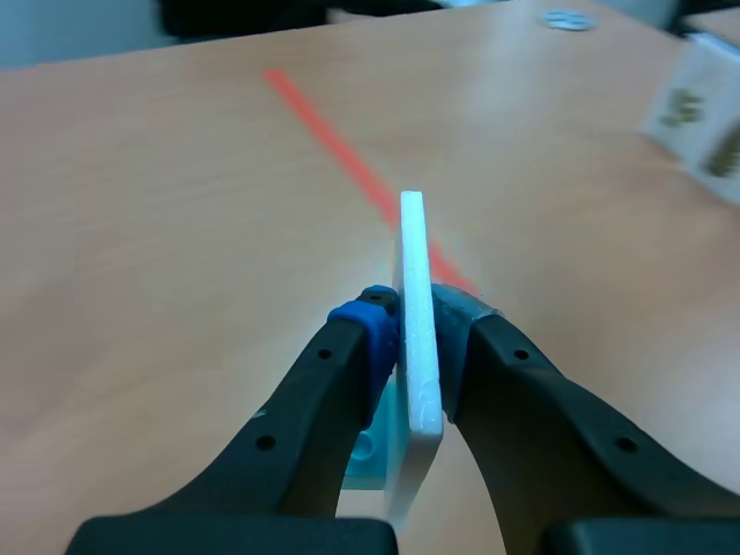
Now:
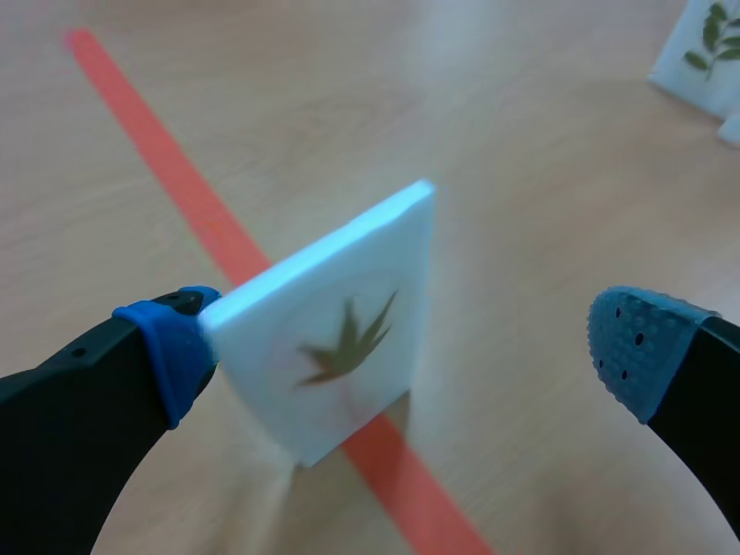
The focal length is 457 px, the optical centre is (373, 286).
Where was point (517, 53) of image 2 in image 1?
[554, 107]
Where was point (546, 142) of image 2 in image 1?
[566, 161]
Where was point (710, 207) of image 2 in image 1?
[663, 206]
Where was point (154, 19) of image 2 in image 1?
[323, 64]
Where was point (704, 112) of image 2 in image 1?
[673, 154]
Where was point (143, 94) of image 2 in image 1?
[323, 109]
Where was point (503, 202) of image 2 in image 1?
[537, 190]
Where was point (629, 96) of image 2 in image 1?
[624, 139]
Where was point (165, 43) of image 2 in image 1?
[332, 80]
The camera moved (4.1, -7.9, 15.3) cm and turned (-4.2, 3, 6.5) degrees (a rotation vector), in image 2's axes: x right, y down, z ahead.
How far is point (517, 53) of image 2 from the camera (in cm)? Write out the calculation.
Same point in image 1: (554, 107)
Lens distortion: small
With the camera's turn undone = (554, 107) rotated by (4.2, -3, -6.5) degrees = (509, 52)
Parallax in x = 509 - 517 = -8 px, too small to triangulate
Depth by eye ≈ 29.3 cm
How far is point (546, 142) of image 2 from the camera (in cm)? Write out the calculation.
Same point in image 1: (566, 161)
Lens distortion: small
With the camera's turn undone = (566, 161) rotated by (4.2, -3, -6.5) degrees = (526, 107)
Parallax in y = 107 - 142 = -35 px
Pixels from centre = 107 - 286 = -179 px
Depth = (focal length × move down - pixels from centre × move ahead) / parallax = (457 × (-7.9) - (-179) × 15.3) / (-35) = (-3610.3 - (-2738.7)) / (-35) = -871.6 / (-35) = 24.9 cm
